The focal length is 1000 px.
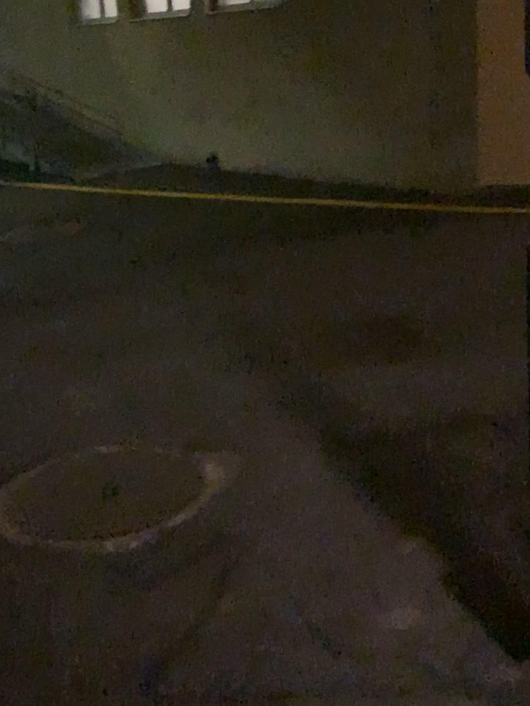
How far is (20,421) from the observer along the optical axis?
13.9ft

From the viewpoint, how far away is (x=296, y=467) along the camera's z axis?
3580mm

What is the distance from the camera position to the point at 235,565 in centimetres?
294

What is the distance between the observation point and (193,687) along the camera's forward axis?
241cm

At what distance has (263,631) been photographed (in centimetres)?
261

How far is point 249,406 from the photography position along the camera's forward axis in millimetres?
4199

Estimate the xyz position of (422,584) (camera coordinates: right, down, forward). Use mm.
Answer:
(429, 628, 2808)

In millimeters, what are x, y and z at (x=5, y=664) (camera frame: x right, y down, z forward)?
(-644, 769, 2546)

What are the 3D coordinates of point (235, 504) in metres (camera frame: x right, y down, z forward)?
(-0.10, 0.49, 3.31)

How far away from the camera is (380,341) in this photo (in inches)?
197

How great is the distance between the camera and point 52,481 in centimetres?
359

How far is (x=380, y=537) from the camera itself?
3067 millimetres
